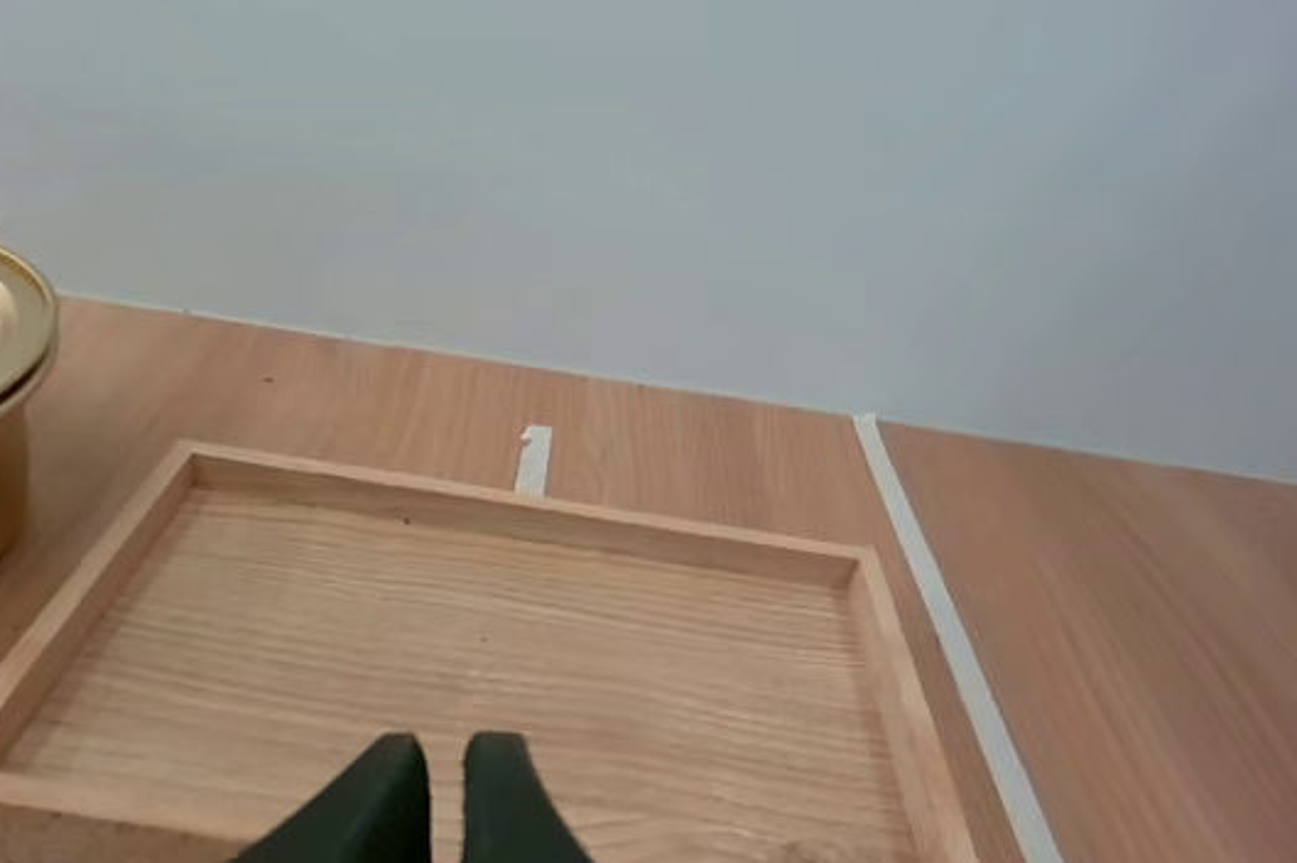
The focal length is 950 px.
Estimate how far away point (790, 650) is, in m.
0.322
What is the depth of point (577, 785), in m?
0.264
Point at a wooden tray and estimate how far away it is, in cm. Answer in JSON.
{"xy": [712, 690], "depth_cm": 30.2}
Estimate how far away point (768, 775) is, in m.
0.277
